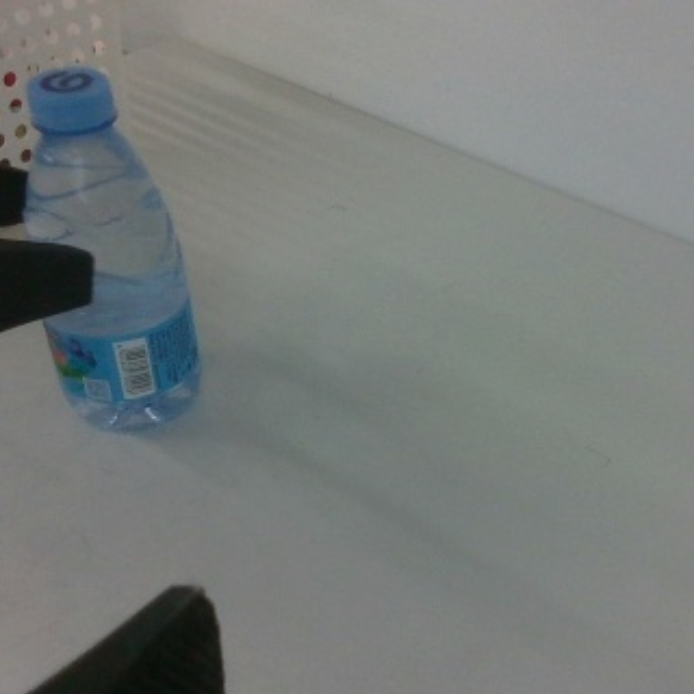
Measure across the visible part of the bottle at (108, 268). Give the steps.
Real size ≈ 16.5 cm
Endpoints: (68, 69), (141, 426)
Apparent size = √((141 - 68)² + (426 - 69)²) = 364 px
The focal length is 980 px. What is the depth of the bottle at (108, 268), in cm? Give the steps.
Distance = focal length · real size / apparent size = 980 · 16.5 / 364 = 44.4 cm
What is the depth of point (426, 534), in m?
0.44
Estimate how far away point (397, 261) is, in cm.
59.6
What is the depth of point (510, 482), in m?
0.46
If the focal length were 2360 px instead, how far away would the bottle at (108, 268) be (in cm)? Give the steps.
Distance = focal length · real size / apparent size = 2360 · 16.5 / 364 = 107.0 cm
